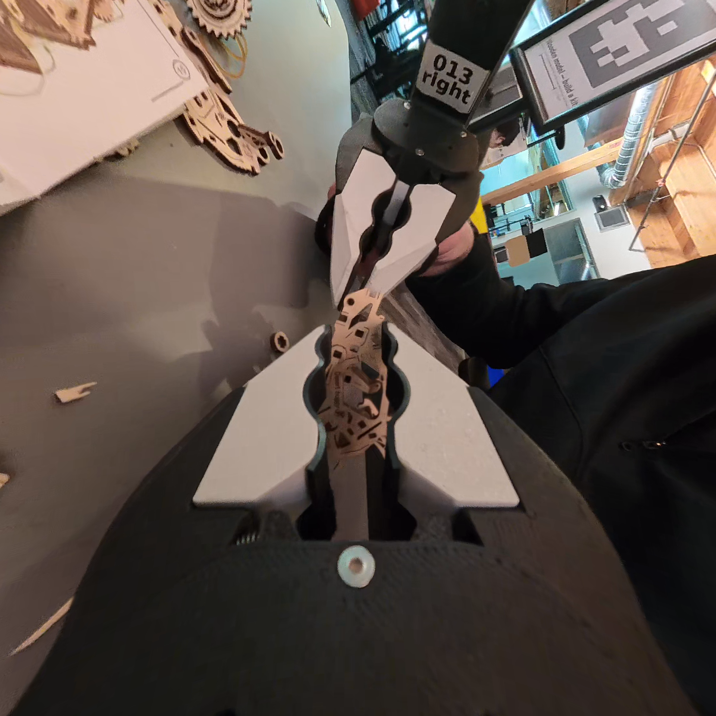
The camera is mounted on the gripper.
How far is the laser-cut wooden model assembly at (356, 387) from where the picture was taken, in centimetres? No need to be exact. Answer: 15 cm
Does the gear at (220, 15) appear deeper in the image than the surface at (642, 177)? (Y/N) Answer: N
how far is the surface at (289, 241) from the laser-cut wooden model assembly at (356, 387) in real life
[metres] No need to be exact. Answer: 0.12 m
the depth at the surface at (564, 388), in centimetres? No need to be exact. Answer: 28 cm
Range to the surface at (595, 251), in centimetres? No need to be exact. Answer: 490 cm
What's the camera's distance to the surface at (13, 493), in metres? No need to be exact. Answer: 0.08 m
